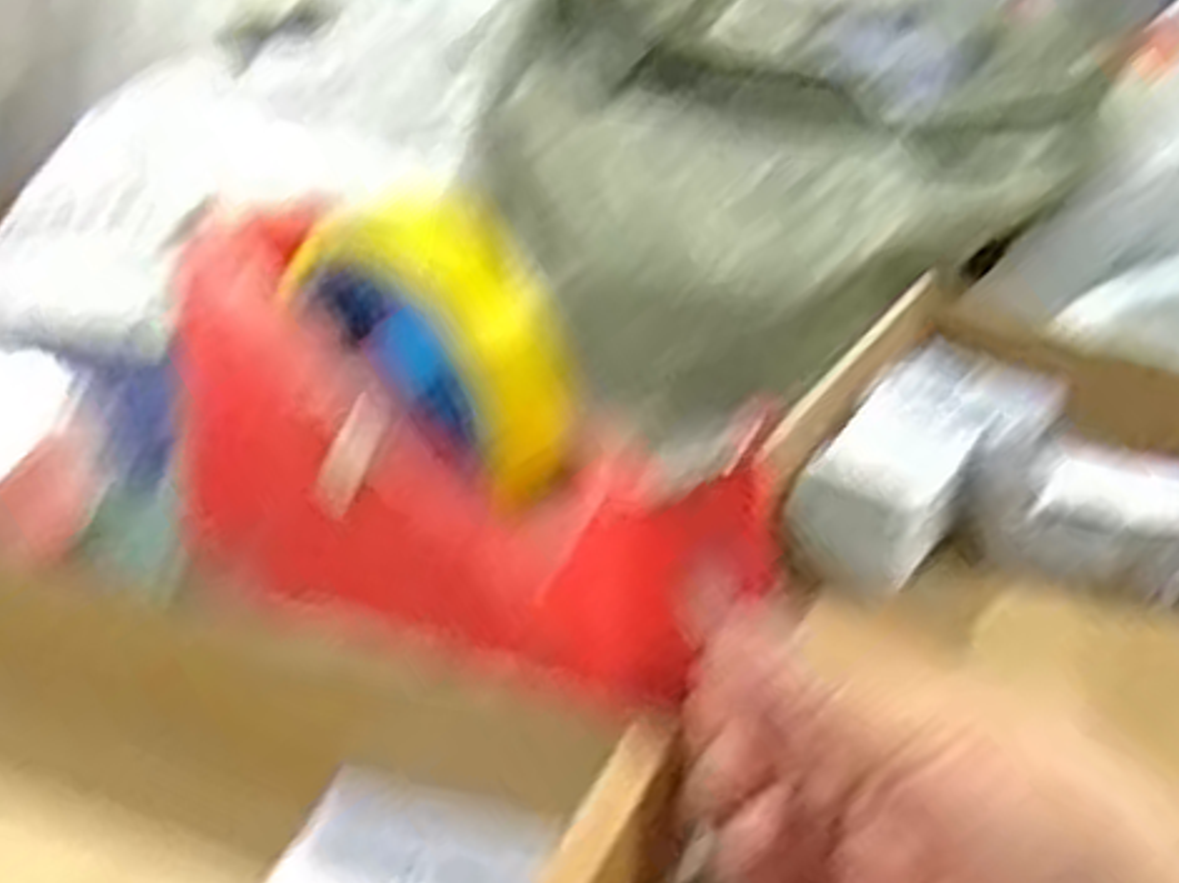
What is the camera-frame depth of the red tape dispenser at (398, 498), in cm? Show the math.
Opposite edges: (176, 280), (781, 571)
True size across the line of sight ≈ 17.3 cm
Size in pixels = √((781 - 176)² + (571 - 280)²) = 671 px
Focal length ≈ 1680 px
Distance = focal length · true size / size in pixels = 1680 · 17.3 / 671 = 43.3 cm
